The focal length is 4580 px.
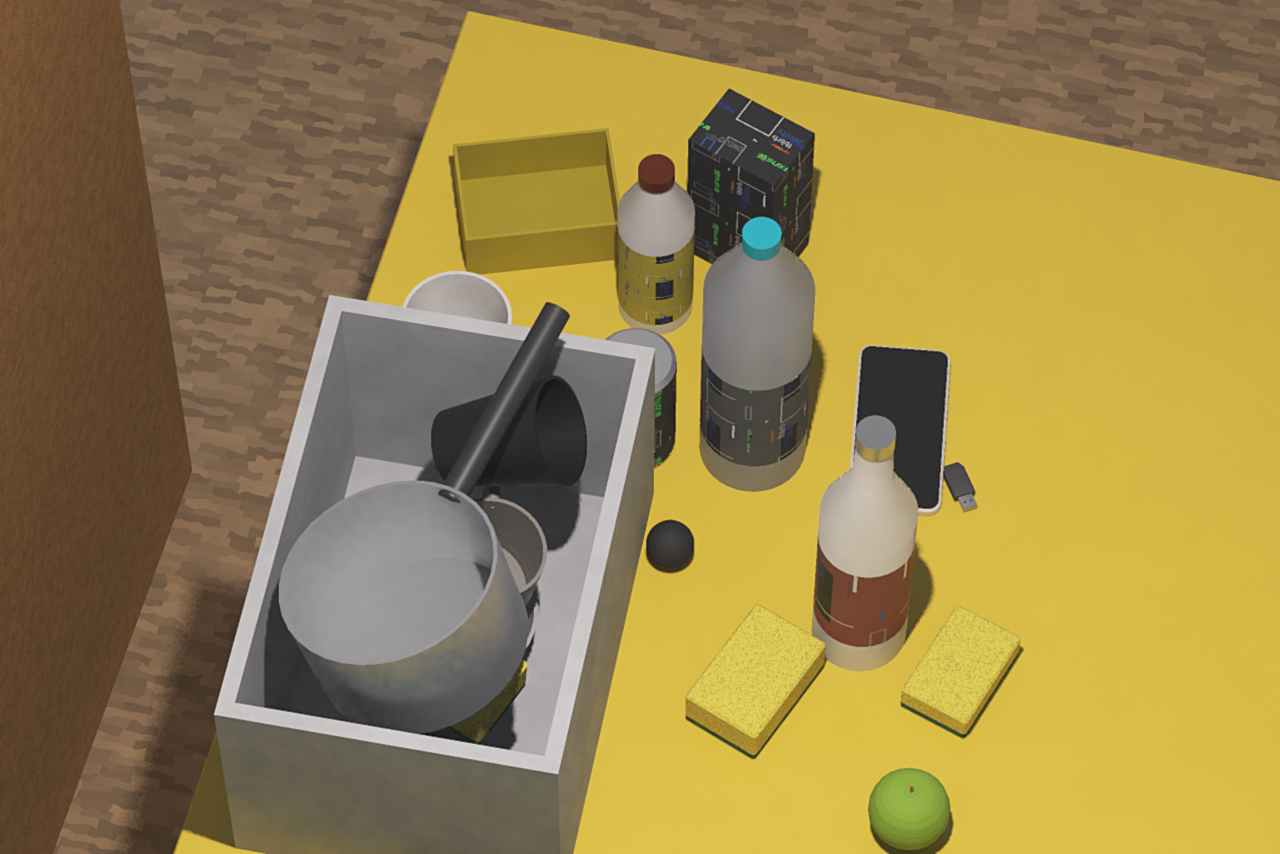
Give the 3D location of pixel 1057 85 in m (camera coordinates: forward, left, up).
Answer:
(5.121, -0.467, 0.382)

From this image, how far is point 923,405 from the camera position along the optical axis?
3.79m

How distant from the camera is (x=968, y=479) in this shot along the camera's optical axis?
12.303ft

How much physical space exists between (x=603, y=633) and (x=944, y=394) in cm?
42.8

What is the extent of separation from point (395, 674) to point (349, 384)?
0.38m

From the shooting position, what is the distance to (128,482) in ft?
15.05

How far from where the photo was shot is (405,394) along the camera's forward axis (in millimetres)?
3671

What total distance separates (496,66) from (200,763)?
1.00 m

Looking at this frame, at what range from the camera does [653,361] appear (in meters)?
3.57

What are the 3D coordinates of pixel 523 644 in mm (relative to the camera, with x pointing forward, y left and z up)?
(3443, 88, -163)

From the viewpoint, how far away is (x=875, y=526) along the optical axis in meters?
3.49

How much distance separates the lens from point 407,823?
3.48 meters

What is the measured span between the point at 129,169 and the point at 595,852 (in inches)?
41.00

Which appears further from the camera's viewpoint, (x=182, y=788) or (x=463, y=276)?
(x=182, y=788)

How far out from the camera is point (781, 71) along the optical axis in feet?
16.83

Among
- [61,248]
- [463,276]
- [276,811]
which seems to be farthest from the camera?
[61,248]

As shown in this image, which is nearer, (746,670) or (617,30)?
(746,670)
